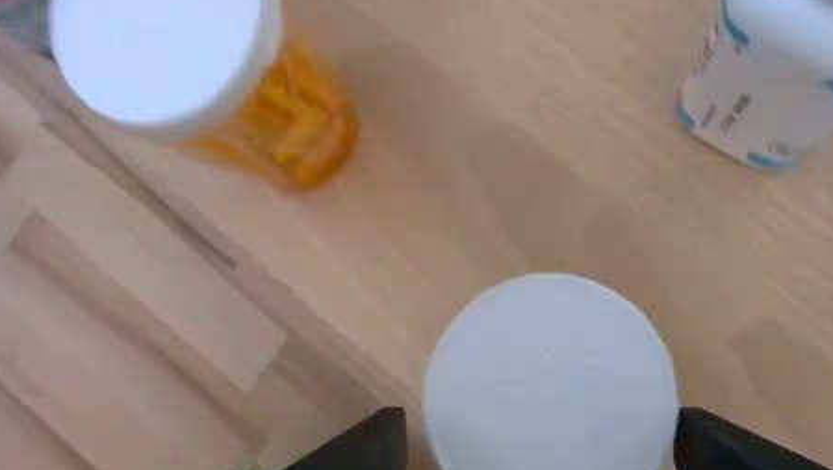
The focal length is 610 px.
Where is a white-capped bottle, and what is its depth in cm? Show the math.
Pixel: (550, 398)
Edge pixels: (422, 401), (678, 401)
Size in the image = 678 - 422 = 256 px
Actual size ≈ 4.4 cm
Distance from the camera = focal length * actual size / size in the image = 610 * 4.4 / 256 = 10.5 cm
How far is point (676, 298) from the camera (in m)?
0.170
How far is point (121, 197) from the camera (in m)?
0.354
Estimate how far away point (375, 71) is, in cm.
18.3
